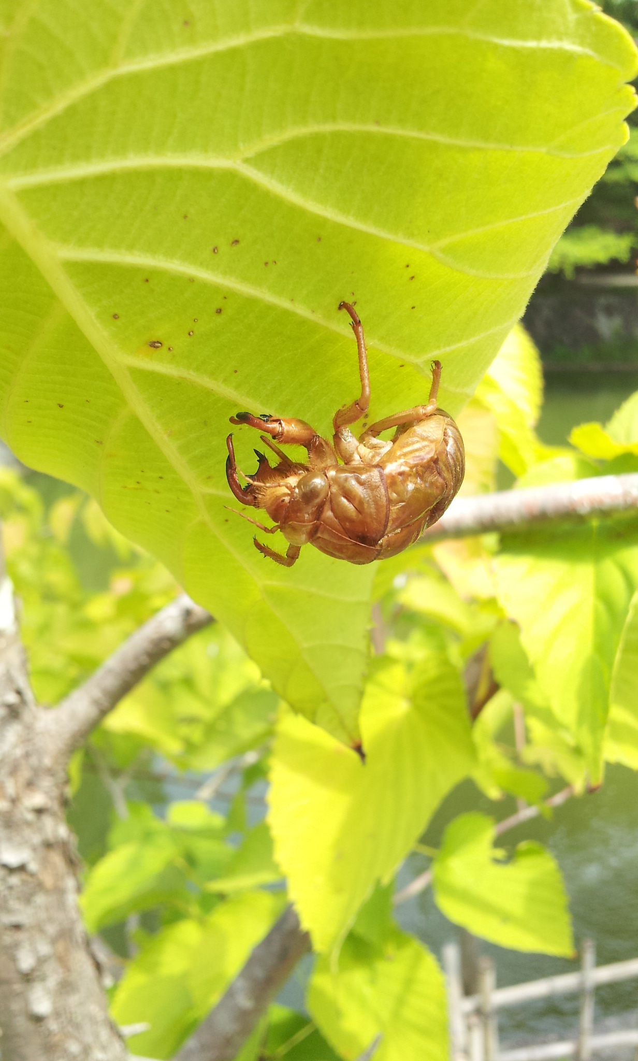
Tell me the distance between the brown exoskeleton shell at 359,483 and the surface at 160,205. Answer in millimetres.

Around 49 millimetres, point to point.

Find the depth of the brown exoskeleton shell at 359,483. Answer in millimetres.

The camera is 119 millimetres from the brown exoskeleton shell at 359,483.

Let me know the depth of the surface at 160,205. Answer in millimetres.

It's about 78 millimetres away.

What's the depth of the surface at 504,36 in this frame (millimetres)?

About 72 millimetres from the camera.

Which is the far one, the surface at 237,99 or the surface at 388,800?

Farther: the surface at 388,800

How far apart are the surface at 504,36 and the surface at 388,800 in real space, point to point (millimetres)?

I'd say 107 millimetres.

